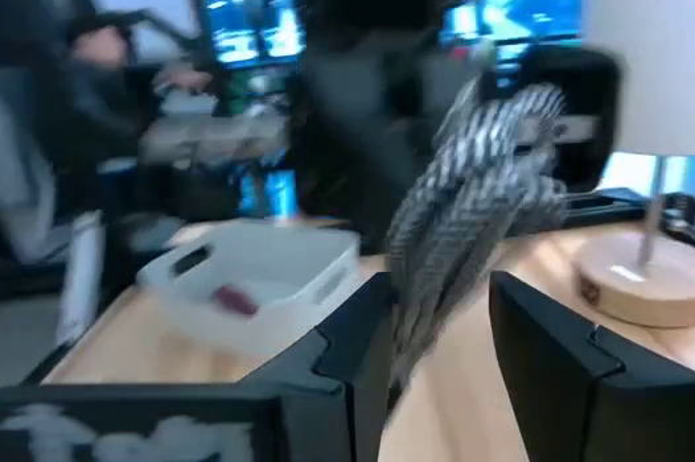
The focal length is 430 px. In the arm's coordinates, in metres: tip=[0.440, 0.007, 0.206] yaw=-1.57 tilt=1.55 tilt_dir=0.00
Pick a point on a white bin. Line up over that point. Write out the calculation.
White bin: pixel (290, 264)
Going straight down, the gripper lands at: (452, 294)
Error right in the image ≈ -0.178 m
Error up in the image ≈ 0.365 m
Image right, in the arm's axes = (cos(yaw), sin(yaw)) = (cos(-1.57), sin(-1.57)) = (0.001, -1.000)
Image up, in the arm's axes = (-sin(yaw), cos(yaw)) = (1.000, 0.001)
Move = error right * image right + error up * image up = -0.178 * (0.001, -1.000) + 0.365 * (1.000, 0.001) = (0.365, 0.178) m
Goal = tip + move = (0.440, 0.007) + (0.365, 0.178) = (0.805, 0.185) m
Distance to move = sqrt(0.365^2 + 0.178^2) = 0.406 m
Lined up already (within 0.02 m)? 0.406 >= 0.02, so no
